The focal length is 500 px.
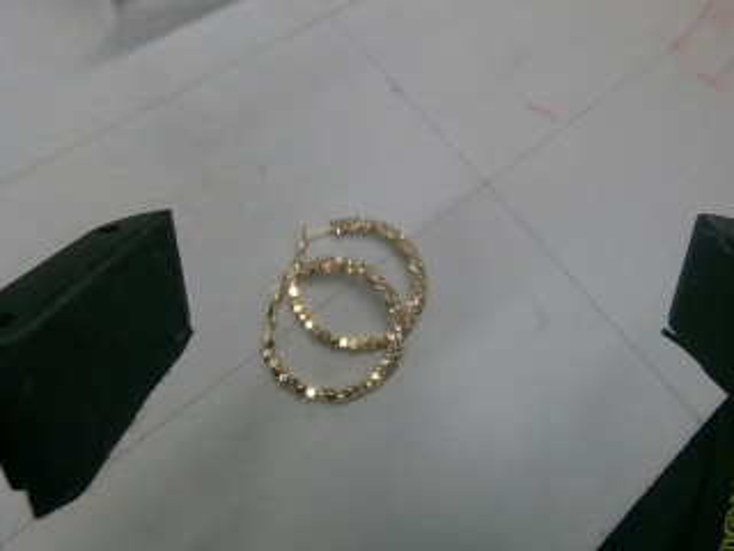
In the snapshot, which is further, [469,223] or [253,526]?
[469,223]

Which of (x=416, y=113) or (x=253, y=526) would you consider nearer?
(x=253, y=526)

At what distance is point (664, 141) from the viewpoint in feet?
0.622

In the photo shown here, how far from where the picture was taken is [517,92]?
0.191 m

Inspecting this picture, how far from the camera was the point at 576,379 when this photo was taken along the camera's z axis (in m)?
0.156

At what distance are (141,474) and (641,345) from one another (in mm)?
158

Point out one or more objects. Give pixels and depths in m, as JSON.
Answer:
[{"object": "earrings", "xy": [345, 311], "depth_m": 0.157}]

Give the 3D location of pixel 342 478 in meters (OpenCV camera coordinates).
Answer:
(-0.007, 0.057, 0.141)

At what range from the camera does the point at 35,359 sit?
0.196ft

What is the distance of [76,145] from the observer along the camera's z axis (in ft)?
0.552

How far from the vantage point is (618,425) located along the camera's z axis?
0.152m

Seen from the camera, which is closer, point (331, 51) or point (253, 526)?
point (253, 526)

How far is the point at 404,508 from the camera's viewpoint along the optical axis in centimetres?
14.0

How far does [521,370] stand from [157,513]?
0.112m

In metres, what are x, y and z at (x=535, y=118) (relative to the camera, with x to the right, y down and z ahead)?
(0.065, -0.060, 0.187)

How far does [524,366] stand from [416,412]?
0.038 metres

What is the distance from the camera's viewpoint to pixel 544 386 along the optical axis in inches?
6.08

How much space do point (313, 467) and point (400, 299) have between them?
56mm
